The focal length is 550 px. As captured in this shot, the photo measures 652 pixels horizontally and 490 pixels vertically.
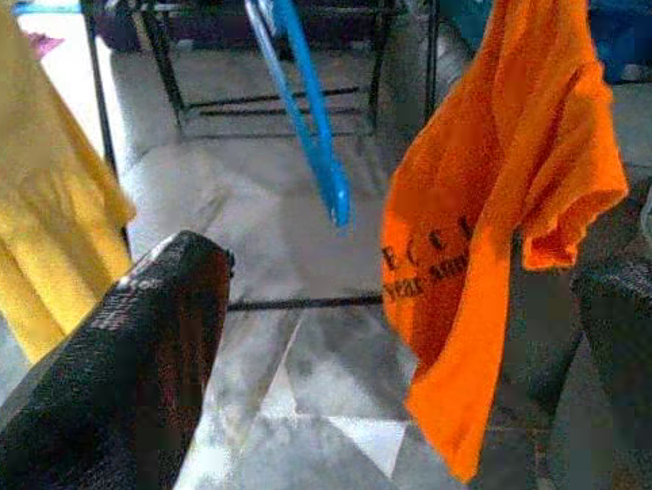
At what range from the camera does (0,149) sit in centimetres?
35.2

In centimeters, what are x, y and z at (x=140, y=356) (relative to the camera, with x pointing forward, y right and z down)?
(6.6, -2.2, 1.3)

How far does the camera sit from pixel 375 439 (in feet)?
2.934

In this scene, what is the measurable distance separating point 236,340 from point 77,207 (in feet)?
2.223

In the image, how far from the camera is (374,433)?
90.1 centimetres

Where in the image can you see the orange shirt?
(503, 201)

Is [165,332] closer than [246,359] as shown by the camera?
Yes

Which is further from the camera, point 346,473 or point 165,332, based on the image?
point 346,473

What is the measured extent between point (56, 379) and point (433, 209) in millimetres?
415

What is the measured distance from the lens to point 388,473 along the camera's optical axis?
85.1 centimetres

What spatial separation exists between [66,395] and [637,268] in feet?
0.277

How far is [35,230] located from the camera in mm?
351

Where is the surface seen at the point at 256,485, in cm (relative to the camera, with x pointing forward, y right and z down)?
(83.2, -10.4, 36.3)

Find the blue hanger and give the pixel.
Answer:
(306,92)

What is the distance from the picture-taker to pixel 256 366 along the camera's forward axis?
3.278 feet

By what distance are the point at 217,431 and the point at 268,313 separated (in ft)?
0.873

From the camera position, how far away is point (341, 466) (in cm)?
85.8

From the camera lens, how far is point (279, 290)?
3.785 ft

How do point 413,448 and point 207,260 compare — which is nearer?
point 207,260
